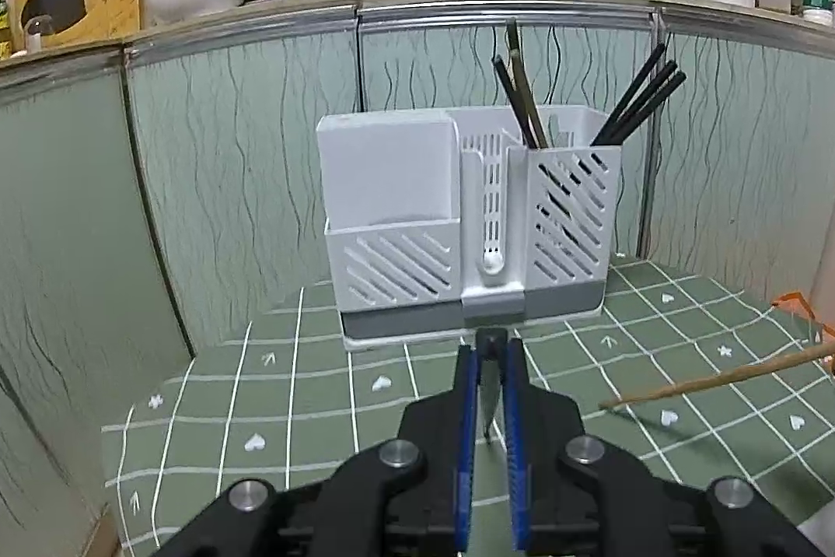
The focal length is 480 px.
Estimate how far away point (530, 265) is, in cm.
39.8
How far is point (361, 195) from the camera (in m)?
0.360
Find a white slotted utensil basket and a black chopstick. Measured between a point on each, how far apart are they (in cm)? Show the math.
White slotted utensil basket: pixel (470, 230), depth: about 38.0 cm
Black chopstick: pixel (617, 117), depth: about 37.0 cm
Gap across the image: about 15.1 cm
Depth gap = 38.0 - 37.0 = 1.0 cm
Distance = sqrt(gap across the image^2 + depth gap^2) = sqrt(15.1^2 + 1.0^2) = 15.1 cm
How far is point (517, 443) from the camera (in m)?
0.083
